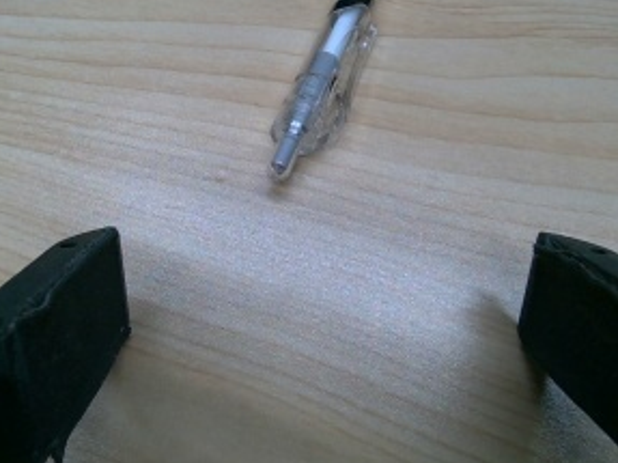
how far away is the spot at pixel <298, 16> from the camera in this shot
Report lengths in mm.
Answer:
143
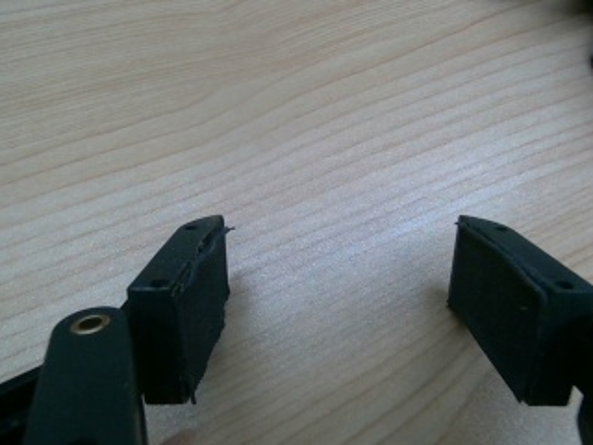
how far away is the spot at pixel <517, 347> from the camera in this shot
Report lengths in mm.
Answer:
68
